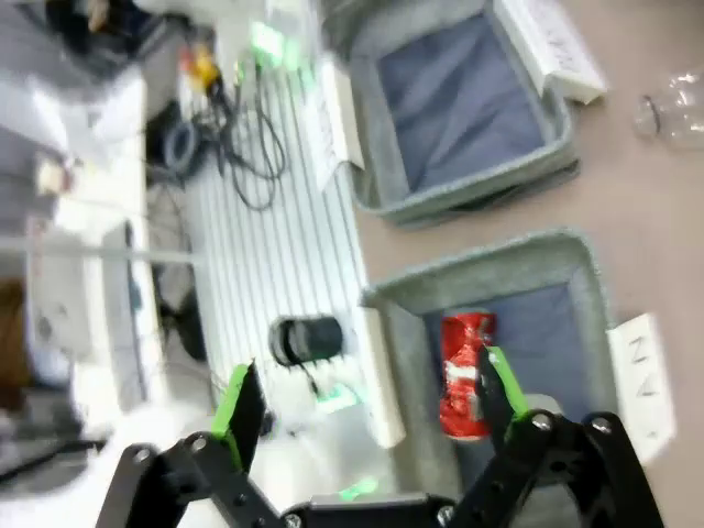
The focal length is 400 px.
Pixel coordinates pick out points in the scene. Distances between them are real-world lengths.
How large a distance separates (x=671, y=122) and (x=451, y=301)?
0.302 metres

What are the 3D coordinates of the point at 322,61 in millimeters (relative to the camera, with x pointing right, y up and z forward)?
(-34, 249, 429)

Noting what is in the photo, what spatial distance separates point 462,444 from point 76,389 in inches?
44.30

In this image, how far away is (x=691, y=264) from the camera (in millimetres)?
300

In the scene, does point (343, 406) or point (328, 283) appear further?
point (328, 283)

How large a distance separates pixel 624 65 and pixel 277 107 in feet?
2.074

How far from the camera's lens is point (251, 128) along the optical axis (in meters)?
0.792

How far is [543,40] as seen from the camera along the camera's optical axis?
0.303m

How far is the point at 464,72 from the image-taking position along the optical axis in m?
0.429

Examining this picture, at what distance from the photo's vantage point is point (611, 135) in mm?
347

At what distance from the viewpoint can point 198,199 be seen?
874mm

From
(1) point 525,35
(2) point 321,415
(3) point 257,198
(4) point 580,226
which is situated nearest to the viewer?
(1) point 525,35

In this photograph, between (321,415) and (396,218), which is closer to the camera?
(396,218)

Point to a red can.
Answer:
[466,374]

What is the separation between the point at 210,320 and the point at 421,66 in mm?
662

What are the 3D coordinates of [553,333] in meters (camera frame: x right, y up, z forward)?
(0.204, -0.063, 0.368)

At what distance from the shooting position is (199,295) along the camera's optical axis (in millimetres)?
861

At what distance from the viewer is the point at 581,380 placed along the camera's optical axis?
13.73 inches
